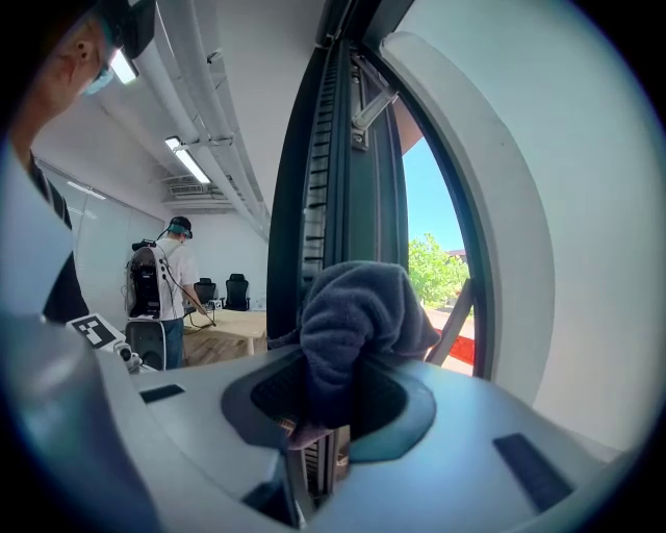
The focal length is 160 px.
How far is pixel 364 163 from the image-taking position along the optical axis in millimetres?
146

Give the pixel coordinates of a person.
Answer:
(168, 282)

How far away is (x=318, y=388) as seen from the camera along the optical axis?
8.5cm

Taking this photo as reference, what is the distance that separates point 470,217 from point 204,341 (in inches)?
140.00

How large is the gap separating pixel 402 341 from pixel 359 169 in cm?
15.8

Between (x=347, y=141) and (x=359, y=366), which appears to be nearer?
(x=359, y=366)

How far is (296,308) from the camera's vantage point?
12.5cm

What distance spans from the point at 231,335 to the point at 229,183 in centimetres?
137.4

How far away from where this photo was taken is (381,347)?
0.092 m

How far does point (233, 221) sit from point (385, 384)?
424.9cm

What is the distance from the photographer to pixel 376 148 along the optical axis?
0.517ft

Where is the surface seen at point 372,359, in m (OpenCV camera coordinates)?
(0.021, 0.053, 0.081)

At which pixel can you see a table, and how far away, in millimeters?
(224, 328), 1165 millimeters

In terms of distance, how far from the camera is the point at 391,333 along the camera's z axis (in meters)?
0.092

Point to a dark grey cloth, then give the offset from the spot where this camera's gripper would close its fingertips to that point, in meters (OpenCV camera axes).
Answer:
(359,313), offset (0.021, -0.026, -0.018)

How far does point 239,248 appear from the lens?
11.004 ft

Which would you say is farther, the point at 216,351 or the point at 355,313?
the point at 216,351

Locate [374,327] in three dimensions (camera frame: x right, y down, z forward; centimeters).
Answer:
(2.4, 3.7, 9.1)

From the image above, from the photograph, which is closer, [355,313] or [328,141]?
[355,313]

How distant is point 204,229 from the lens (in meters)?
3.136
